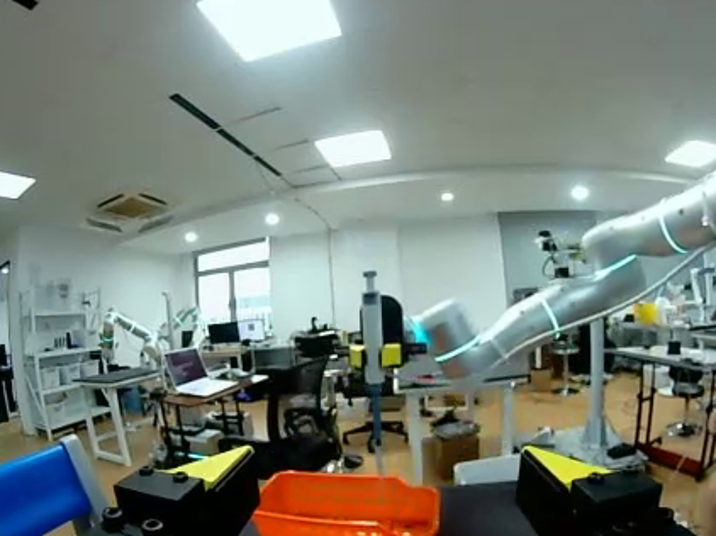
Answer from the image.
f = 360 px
Can you tell how far the point at (562, 102) is from the camera?
approximately 7.5 ft
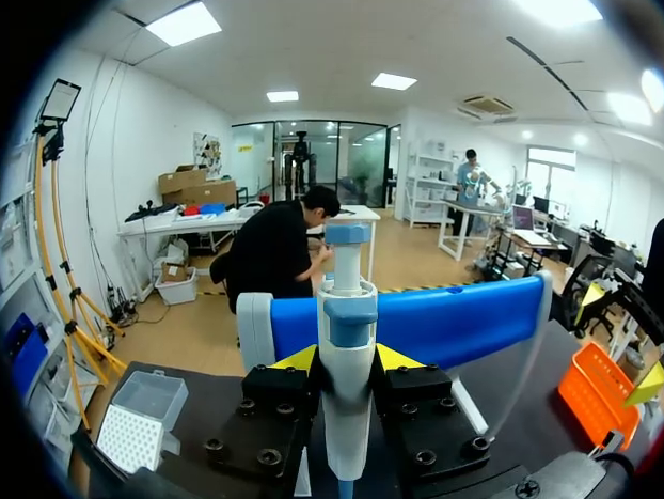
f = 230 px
Can you tell how far the pipette stand located at (462, 321) is from the camera?
approximately 0.5 ft
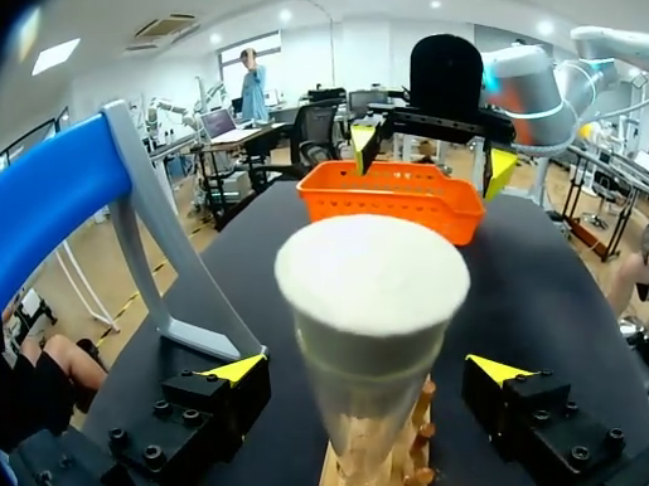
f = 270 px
Can you tell how far the point at (198, 314) is from the camera?
approximately 1.1 ft
